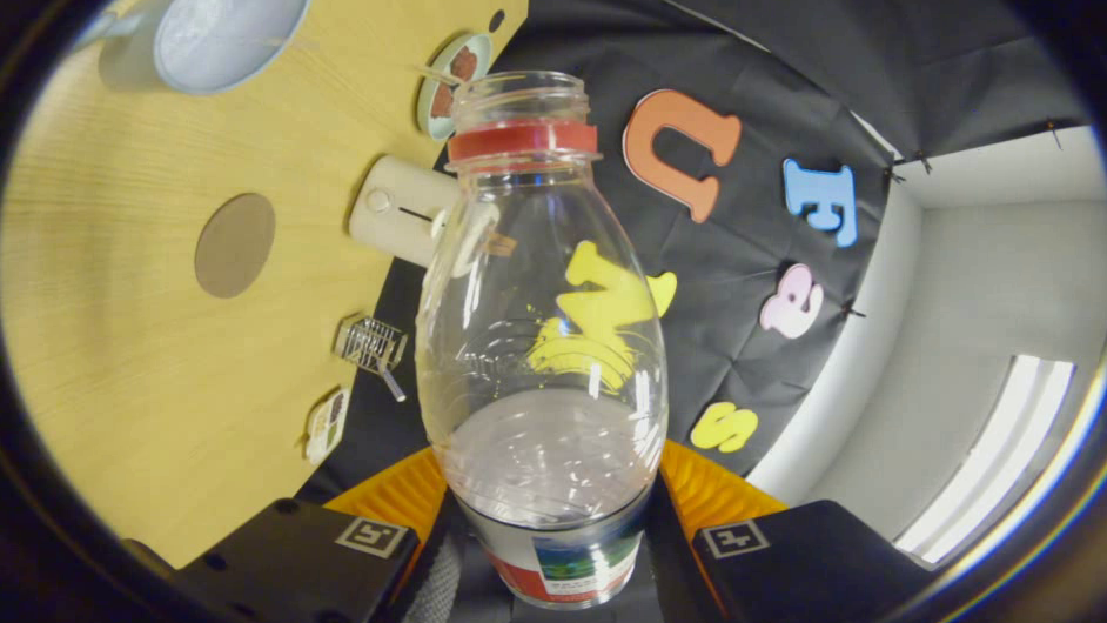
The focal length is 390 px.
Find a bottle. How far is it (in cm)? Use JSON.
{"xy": [537, 326], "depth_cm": 8.3}
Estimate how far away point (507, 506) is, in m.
0.09
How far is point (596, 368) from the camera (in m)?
0.08
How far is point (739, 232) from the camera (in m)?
0.96
